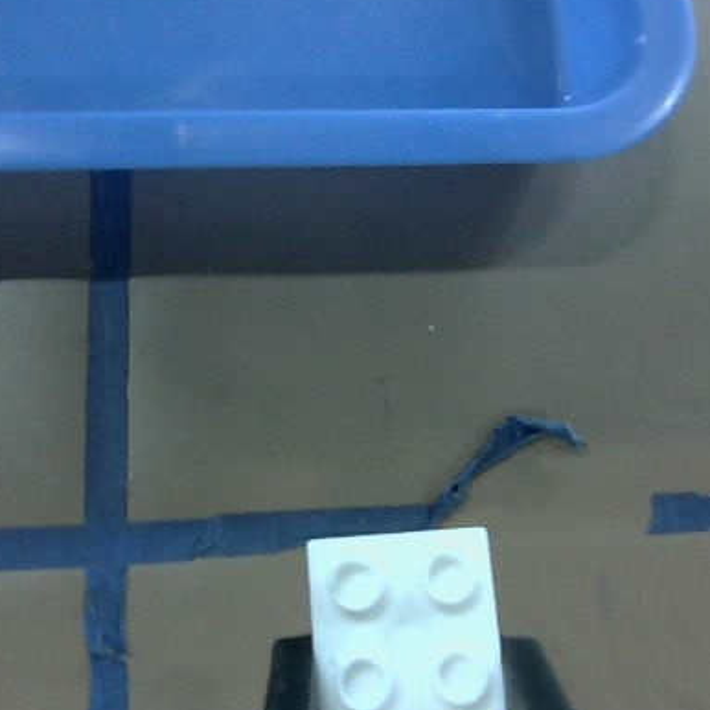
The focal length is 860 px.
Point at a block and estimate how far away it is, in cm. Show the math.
Location: (403, 604)
Edges: (312, 638), (497, 622)
Apparent size = sqrt((497 - 312)**2 + (638 - 622)**2) = 186 px
True size ~ 3.2 cm
Depth = focal length * true size / apparent size = 860 * 3.2 / 186 = 14.8 cm
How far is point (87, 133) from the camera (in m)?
0.190
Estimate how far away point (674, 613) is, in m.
0.212
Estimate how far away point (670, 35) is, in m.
0.212
